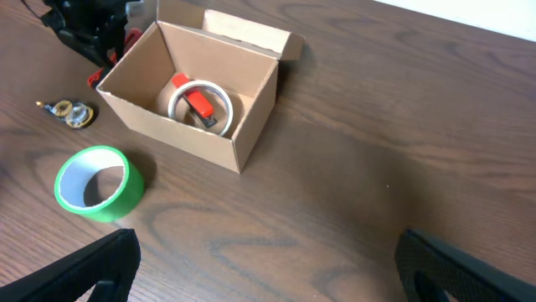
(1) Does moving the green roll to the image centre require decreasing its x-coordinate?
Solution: no
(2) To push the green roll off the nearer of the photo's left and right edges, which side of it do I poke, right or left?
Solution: right
